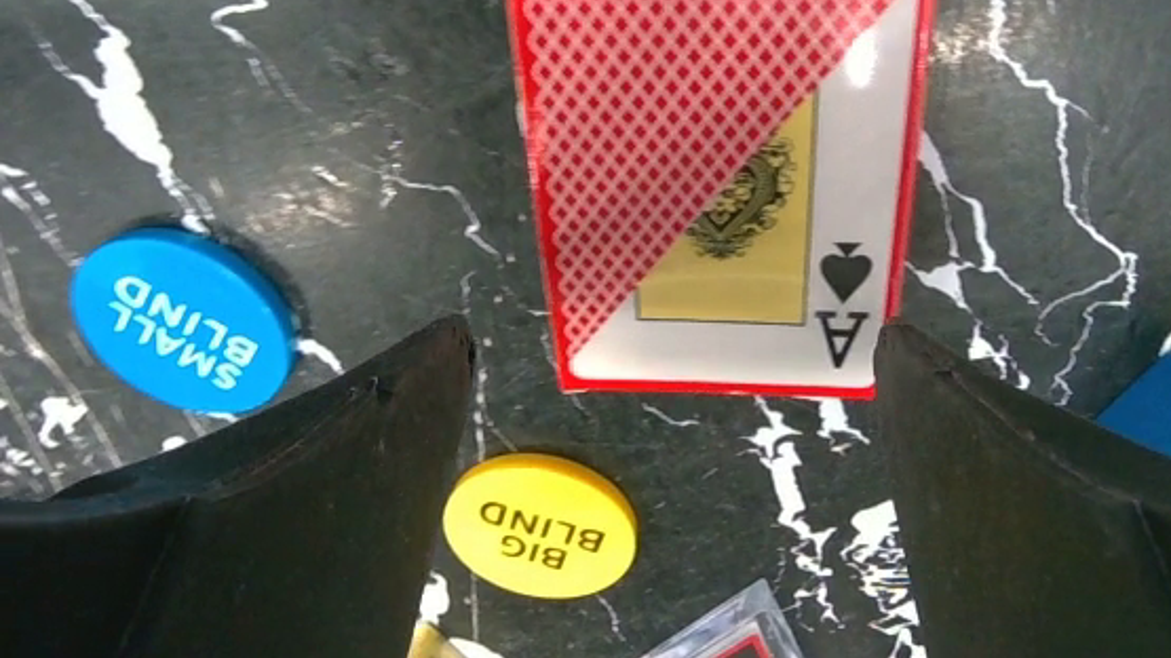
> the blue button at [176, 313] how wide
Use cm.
It measures about 5.0 cm.
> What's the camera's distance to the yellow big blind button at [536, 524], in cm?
About 21.1 cm.
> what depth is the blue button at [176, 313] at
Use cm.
Roughly 18.5 cm from the viewpoint.
